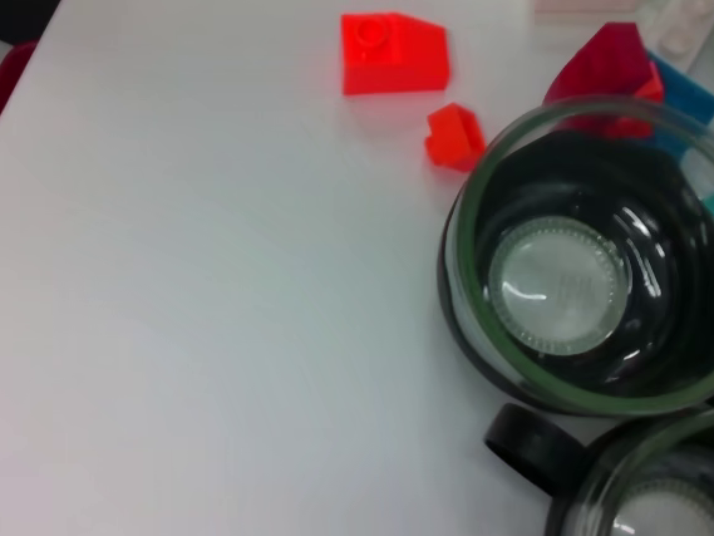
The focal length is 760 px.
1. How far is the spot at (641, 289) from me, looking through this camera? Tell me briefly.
About 0.205 m from the camera.
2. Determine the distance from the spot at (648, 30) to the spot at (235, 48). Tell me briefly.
About 0.127 m apart.
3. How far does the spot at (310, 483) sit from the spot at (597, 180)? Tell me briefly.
It's about 0.112 m.
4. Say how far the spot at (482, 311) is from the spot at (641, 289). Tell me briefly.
0.057 m or so.
